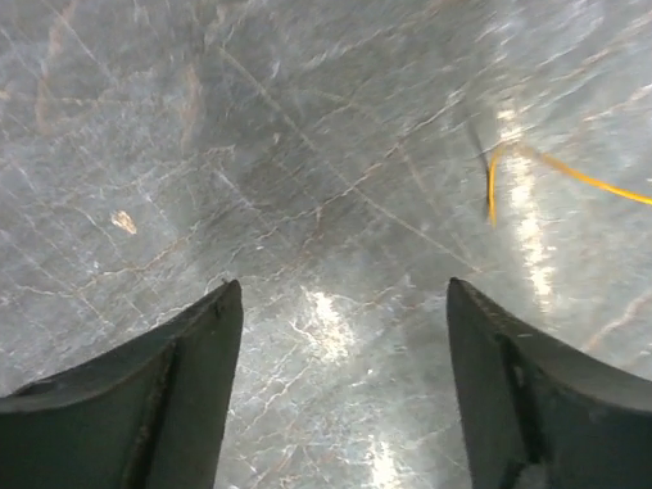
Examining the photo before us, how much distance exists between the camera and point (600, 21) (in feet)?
0.552

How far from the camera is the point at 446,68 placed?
0.568 feet

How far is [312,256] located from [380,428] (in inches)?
3.35

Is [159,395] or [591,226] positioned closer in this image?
[159,395]

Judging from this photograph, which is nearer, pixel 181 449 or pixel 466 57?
pixel 181 449

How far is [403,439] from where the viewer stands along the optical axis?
0.223 meters

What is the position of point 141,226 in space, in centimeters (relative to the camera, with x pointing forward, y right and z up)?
(19.0, -6.8, 0.7)

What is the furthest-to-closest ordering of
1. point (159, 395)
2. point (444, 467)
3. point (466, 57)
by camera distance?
point (444, 467) > point (466, 57) > point (159, 395)

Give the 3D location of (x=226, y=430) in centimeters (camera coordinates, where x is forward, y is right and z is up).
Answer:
(21.9, -4.2, -8.0)

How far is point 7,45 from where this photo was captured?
16.9 cm

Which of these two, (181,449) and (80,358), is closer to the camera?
(181,449)

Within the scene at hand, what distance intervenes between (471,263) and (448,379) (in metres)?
0.053

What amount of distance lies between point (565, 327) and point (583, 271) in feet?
0.084

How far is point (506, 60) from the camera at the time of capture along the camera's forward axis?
172 millimetres

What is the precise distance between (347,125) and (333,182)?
2.2 cm

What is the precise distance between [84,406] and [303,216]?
13.0cm

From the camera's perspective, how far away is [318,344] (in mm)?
207

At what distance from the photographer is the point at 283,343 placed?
206 millimetres

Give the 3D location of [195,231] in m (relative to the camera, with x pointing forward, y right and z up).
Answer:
(0.191, -0.049, 0.005)

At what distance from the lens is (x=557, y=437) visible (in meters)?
0.071

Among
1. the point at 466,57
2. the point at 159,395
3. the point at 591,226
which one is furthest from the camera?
the point at 591,226

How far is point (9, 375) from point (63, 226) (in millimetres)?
70

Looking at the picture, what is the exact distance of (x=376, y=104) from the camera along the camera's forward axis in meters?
0.177
